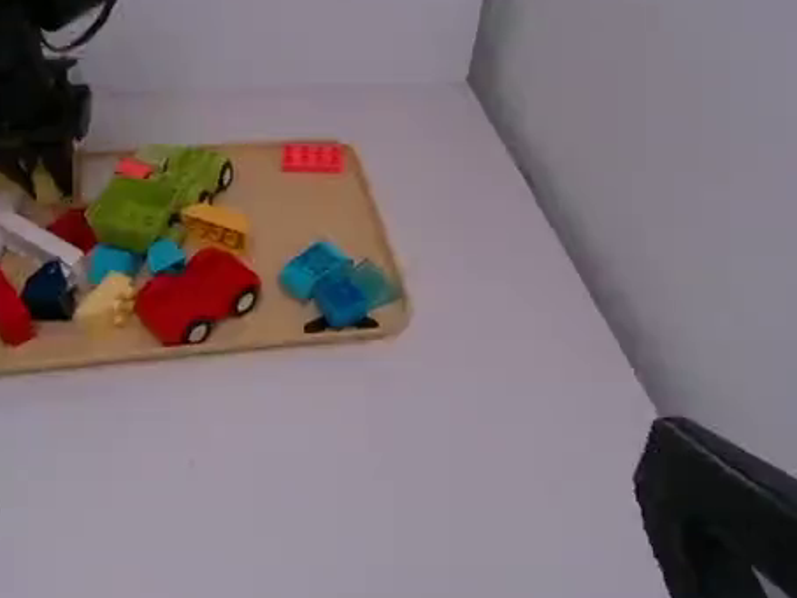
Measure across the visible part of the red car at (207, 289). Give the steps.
Real size ≈ 9.1 cm
Edge pixels: (150, 327), (245, 265)
Size in pixels = √((245 - 150)² + (327 - 265)²) = 113 px
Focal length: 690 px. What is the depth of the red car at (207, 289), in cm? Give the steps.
Distance = focal length · real size / size in pixels = 690 · 9.1 / 113 = 55.6 cm
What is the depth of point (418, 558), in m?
0.43
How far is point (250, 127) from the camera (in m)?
0.78
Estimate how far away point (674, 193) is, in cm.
53.0
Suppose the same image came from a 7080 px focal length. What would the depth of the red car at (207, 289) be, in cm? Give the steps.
Distance = focal length · real size / size in pixels = 7080 · 9.1 / 113 = 570.2 cm
